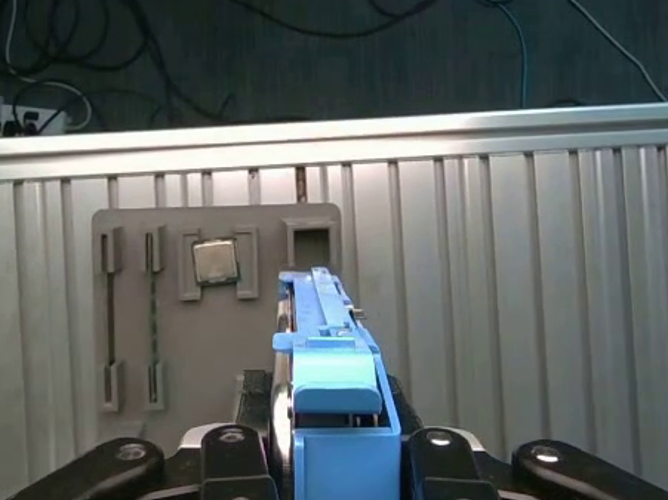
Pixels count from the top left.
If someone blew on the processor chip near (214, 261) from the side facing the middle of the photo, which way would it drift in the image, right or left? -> left
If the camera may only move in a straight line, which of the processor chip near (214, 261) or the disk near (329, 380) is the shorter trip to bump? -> the disk
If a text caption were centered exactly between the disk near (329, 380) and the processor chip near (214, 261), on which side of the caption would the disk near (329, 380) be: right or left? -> right
